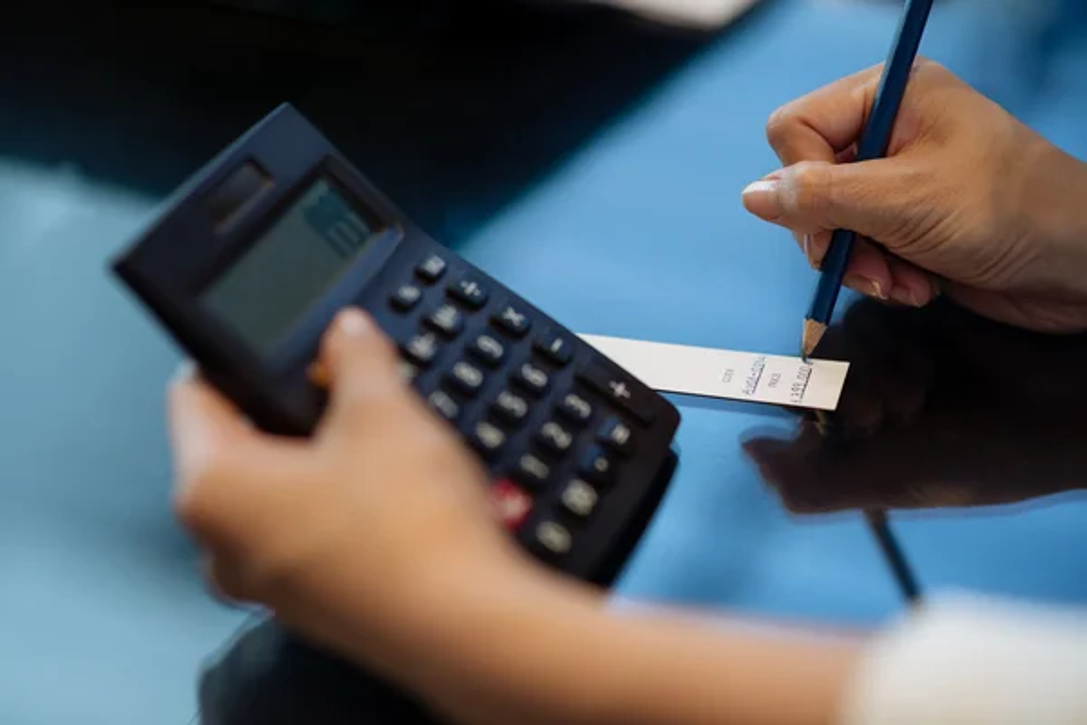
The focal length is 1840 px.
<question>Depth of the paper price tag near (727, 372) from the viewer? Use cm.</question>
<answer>Estimated at 52.9 cm.</answer>
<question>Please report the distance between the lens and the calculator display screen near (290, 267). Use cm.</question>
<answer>The depth is 45.7 cm.</answer>
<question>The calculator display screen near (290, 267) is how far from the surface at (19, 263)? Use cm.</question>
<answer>About 15.0 cm apart.</answer>
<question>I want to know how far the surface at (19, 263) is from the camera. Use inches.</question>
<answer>Depth: 22.4 in.</answer>
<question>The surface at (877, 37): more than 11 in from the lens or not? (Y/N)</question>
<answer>Y</answer>
